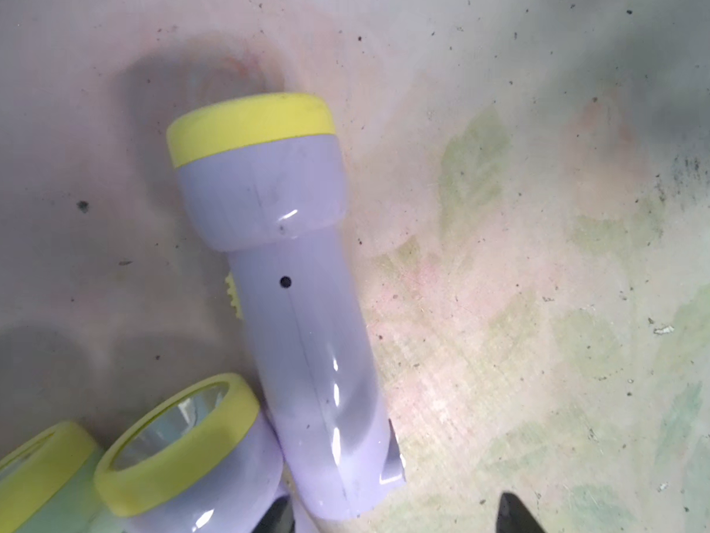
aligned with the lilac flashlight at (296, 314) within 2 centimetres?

no

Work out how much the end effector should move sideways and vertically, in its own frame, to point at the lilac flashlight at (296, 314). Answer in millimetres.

28 left and 29 up

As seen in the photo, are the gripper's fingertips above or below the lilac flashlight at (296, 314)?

below

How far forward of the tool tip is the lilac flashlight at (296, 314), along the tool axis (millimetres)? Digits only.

32

